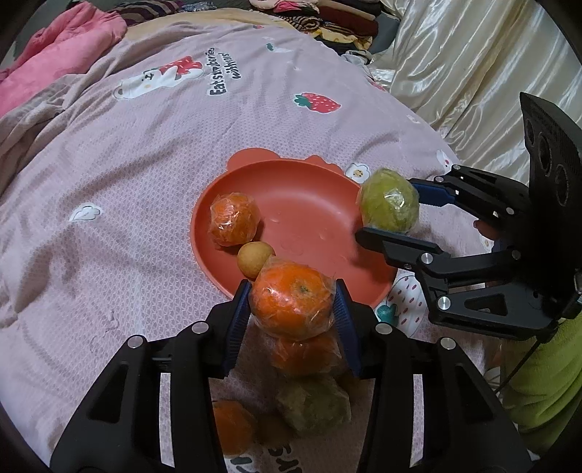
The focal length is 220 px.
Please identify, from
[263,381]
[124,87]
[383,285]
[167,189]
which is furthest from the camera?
[124,87]

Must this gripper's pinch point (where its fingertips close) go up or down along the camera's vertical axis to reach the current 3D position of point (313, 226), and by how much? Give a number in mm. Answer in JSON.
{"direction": "up", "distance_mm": 40}

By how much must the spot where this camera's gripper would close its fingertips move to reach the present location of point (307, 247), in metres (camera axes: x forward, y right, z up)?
(0.047, 0.013, 0.023)

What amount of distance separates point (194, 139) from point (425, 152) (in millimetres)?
324

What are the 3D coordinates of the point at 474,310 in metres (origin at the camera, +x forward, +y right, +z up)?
(0.078, 0.090, -0.038)

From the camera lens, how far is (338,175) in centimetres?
19.0

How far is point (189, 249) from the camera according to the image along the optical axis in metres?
0.152

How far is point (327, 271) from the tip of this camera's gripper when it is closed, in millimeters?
51

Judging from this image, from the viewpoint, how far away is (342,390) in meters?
0.114

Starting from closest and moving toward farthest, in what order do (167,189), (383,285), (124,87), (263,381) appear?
(263,381)
(383,285)
(167,189)
(124,87)

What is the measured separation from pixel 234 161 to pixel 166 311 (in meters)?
0.135

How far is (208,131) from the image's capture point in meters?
0.205

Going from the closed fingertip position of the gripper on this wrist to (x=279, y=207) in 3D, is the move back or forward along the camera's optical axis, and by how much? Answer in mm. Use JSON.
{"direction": "forward", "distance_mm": 55}

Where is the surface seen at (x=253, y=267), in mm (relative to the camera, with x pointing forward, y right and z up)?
(144, -25, -23)

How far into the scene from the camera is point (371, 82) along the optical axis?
42.5 centimetres

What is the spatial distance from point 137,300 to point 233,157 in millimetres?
143

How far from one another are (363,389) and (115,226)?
0.228 metres

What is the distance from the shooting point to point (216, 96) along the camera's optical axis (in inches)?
9.55

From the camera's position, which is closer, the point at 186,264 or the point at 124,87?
the point at 186,264

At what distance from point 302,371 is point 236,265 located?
0.275ft

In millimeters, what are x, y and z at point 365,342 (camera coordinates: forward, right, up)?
(71, 27, -39)

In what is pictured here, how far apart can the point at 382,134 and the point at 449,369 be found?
0.296 m

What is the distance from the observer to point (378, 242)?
13.0cm

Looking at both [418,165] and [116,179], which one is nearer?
[116,179]

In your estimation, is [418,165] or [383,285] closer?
[383,285]

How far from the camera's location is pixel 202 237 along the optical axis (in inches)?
5.90

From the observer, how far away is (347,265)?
0.576ft
